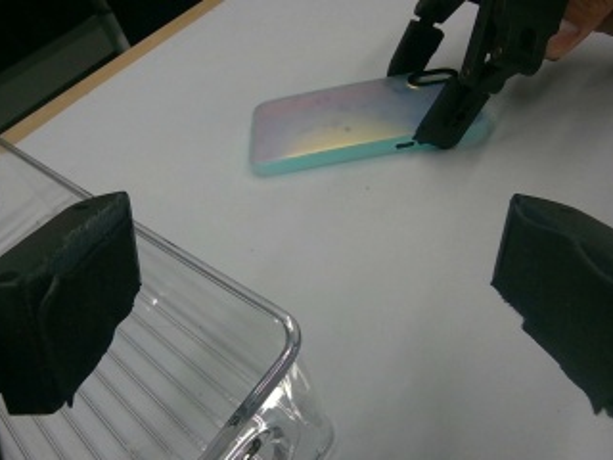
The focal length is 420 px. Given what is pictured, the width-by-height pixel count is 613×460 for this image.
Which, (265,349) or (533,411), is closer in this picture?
(533,411)

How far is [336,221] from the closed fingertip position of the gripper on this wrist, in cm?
11.4

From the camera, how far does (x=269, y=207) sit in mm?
244

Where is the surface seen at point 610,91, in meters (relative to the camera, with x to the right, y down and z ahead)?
(0.182, -0.084, 0.256)

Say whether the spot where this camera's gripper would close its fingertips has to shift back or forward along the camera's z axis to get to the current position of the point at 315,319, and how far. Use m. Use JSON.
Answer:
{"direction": "forward", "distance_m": 0.075}

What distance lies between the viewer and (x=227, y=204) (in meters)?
0.254

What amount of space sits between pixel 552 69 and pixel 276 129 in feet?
0.615

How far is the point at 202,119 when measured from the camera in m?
0.329

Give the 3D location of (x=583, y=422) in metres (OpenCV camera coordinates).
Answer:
(0.092, 0.064, 0.142)

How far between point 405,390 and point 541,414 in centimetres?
4.6

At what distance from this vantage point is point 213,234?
0.780ft

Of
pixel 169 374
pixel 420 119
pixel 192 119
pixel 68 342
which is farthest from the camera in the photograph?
pixel 192 119

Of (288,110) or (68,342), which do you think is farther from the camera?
(288,110)

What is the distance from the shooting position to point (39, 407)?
0.064m

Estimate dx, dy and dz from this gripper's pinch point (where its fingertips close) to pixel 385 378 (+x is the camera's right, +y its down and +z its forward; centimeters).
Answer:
(2.6, 5.2, 5.1)

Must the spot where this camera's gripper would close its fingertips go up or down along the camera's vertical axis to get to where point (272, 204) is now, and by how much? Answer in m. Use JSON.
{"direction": "up", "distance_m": 0.022}

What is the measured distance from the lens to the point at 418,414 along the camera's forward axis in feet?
0.503

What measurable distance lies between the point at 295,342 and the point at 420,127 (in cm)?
17.3

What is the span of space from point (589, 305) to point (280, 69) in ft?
1.096

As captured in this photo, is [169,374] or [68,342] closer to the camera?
[68,342]

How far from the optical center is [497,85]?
8.18 inches

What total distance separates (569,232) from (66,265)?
89 millimetres

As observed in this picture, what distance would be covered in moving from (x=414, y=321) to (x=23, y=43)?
6.243 feet

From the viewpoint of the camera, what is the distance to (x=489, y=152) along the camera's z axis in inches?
9.41

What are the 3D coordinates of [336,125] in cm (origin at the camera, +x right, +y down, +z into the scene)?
(1.9, -6.9, 27.4)

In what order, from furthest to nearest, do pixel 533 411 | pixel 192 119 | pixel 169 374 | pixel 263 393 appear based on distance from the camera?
pixel 192 119 > pixel 169 374 > pixel 533 411 > pixel 263 393

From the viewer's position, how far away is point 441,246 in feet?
0.663
